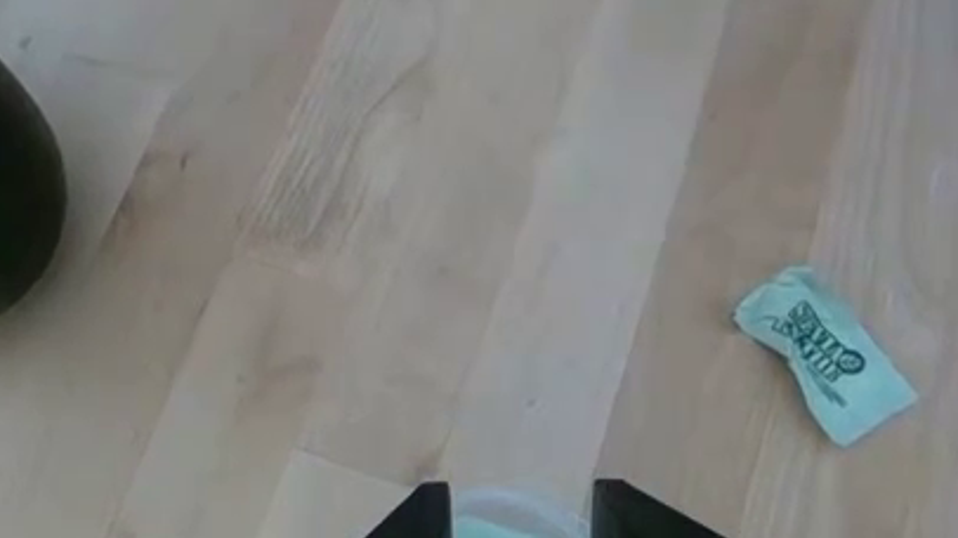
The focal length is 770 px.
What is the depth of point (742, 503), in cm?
23.5
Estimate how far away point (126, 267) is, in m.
0.269
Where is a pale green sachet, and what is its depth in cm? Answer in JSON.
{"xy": [794, 315], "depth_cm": 24.5}
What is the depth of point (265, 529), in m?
0.242
